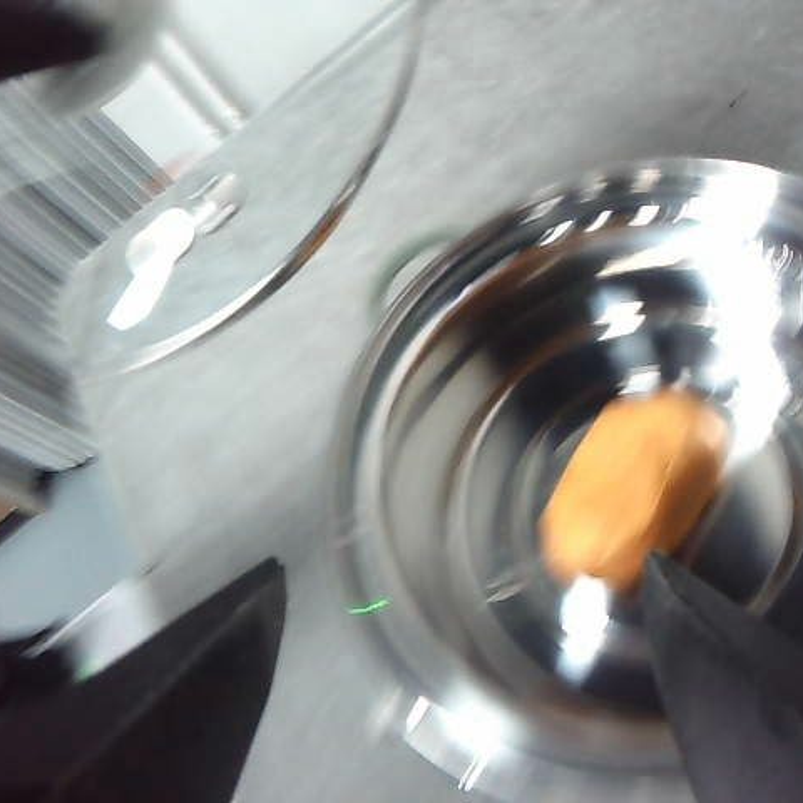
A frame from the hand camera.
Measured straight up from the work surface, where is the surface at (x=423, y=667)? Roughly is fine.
13 cm
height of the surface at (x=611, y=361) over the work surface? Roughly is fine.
6 cm
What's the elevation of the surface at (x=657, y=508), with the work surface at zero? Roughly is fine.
10 cm
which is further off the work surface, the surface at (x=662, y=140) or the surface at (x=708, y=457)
The surface at (x=708, y=457)
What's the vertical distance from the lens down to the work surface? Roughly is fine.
39 cm
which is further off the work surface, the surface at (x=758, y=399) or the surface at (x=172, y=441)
The surface at (x=758, y=399)
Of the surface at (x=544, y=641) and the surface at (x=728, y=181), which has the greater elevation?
The surface at (x=728, y=181)
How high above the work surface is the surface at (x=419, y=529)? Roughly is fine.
8 cm
